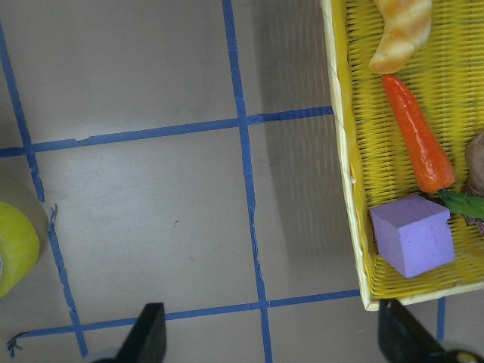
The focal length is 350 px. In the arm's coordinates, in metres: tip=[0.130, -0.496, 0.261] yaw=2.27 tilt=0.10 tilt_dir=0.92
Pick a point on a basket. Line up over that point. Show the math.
Basket: at (444, 75)
Going straight down, the gripper lands at: (249, 188)
Offset right in the picture ≈ 0.219 m
Offset up in the picture ≈ 0.127 m
Picture right, in the arm's axes = (cos(yaw), sin(yaw)) = (cos(2.27), sin(2.27)) = (-0.644, 0.765)
Picture up, in the arm's axes = (-sin(yaw), cos(yaw)) = (-0.765, -0.644)
Move = offset right × picture right + offset up × picture up = 0.219 × (-0.644, 0.765) + 0.127 × (-0.765, -0.644) = (-0.238, 0.086) m
Target = tip + move = (0.130, -0.496) + (-0.238, 0.086) = (-0.108, -0.410) m
Length of the move = √((-0.238)² + 0.086²) = 0.253 m
Already lined up (within 0.02 m)? 0.253 ≥ 0.02, so no
